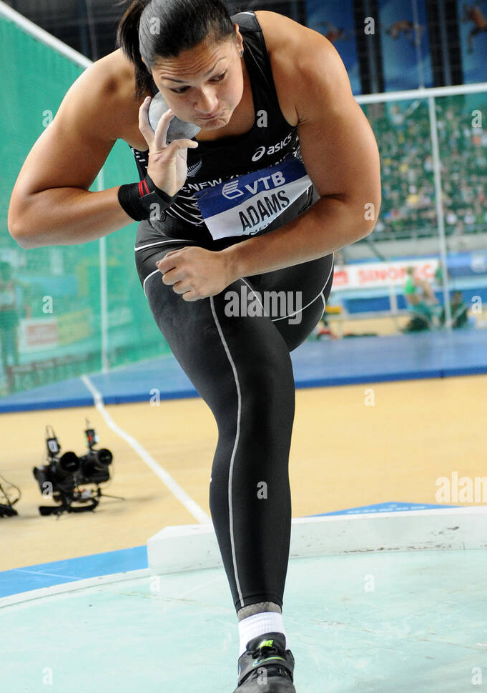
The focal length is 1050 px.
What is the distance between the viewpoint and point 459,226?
12334mm

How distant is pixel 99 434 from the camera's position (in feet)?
22.2

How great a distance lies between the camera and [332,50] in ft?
6.31

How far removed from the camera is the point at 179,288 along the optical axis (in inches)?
71.9

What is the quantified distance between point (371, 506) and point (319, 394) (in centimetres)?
475

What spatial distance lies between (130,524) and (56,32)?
16931 millimetres

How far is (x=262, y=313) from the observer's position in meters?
2.11

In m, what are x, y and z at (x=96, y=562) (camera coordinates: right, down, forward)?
(-0.45, 0.66, 3.21)

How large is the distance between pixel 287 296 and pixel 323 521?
1074 millimetres

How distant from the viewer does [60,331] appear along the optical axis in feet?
32.3

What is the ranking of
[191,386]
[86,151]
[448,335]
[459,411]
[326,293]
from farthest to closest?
[448,335], [191,386], [459,411], [326,293], [86,151]

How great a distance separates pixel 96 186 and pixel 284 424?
371 inches

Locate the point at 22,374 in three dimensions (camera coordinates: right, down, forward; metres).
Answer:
(-1.92, 0.24, 9.13)

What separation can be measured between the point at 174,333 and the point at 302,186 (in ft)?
1.30

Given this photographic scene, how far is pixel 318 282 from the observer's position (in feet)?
7.70

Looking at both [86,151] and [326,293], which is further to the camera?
[326,293]

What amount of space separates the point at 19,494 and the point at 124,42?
3.13m

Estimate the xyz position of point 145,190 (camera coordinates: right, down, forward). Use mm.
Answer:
(-174, -278, 1868)

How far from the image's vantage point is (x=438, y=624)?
2.29 metres

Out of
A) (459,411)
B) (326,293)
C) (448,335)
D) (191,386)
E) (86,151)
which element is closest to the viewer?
(86,151)

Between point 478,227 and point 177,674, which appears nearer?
point 177,674

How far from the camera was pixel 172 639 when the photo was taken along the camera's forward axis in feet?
7.64

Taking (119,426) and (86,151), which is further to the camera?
(119,426)
